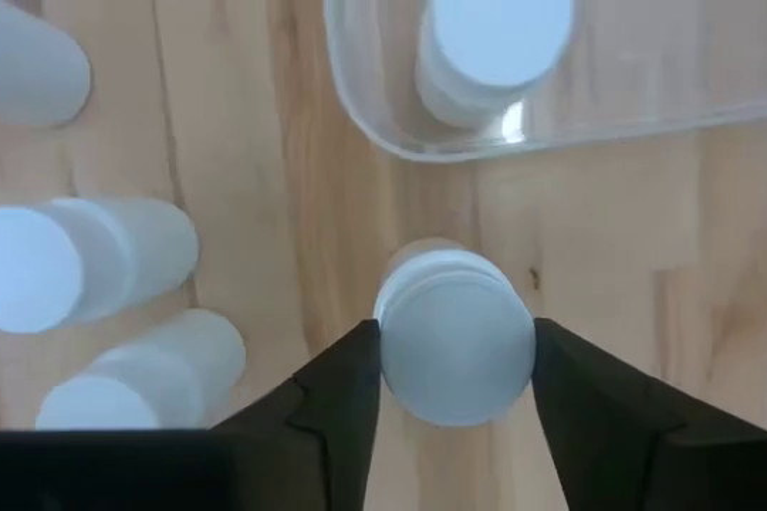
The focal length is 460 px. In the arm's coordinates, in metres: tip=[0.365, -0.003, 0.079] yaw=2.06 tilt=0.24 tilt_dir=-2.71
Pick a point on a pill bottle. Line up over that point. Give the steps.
Pill bottle: at (452, 334)
Where the gripper would land: (455, 339)
Gap right in the picture ≈ -0.001 m
Gap up in the picture ≈ 0.003 m
Picture right, in the arm's axes = (cos(yaw), sin(yaw)) = (cos(2.06), sin(2.06)) = (-0.470, 0.883)
Picture up, in the arm's axes = (-sin(yaw), cos(yaw)) = (-0.883, -0.470)
Move = gap right * picture right + gap up * picture up = -0.001 * (-0.470, 0.883) + 0.003 * (-0.883, -0.470) = (-0.002, -0.002) m
Goal = tip + move = (0.365, -0.003) + (-0.002, -0.002) = (0.363, -0.005) m
Length of the move = sqrt((-0.002)^2 + (-0.002)^2) = 0.003 m
Already lined up (within 0.02 m)? 0.003 < 0.02, so yes
